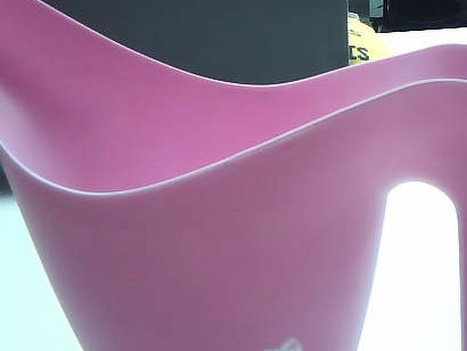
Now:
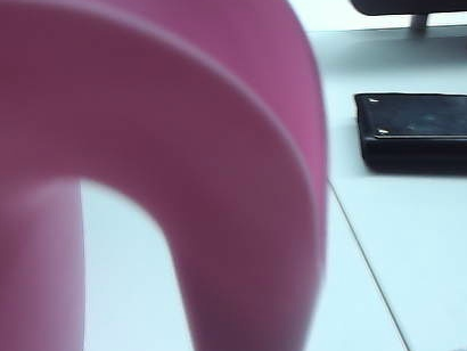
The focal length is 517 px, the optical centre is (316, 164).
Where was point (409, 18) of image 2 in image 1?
out of view
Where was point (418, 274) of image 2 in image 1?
out of view
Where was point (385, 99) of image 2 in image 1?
out of view
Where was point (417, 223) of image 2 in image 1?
out of view
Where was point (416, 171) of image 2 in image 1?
out of view
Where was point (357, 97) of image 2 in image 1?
out of view
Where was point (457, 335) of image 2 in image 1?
out of view
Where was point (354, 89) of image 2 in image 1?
out of view
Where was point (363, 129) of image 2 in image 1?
out of view
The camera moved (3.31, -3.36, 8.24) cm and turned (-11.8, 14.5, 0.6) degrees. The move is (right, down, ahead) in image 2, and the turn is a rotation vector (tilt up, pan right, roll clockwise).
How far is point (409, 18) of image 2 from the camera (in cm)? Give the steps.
Same point in image 1: out of view, so can't triangulate
Estimated depth ≈ 64.7 cm
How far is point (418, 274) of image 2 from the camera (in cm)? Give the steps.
Same point in image 1: out of view, so can't triangulate
Estimated depth ≈ 31.4 cm
